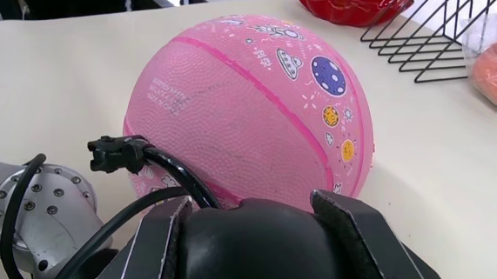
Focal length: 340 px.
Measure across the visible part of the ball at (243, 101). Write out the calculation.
True size ≈ 15.8 cm
Edge pixels: (164, 45), (362, 185)
Size in pixels = sqrt((362 - 164)^2 + (185 - 45)^2) = 242 px
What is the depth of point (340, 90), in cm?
19.8
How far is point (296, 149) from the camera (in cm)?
18.4
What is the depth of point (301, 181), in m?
0.19
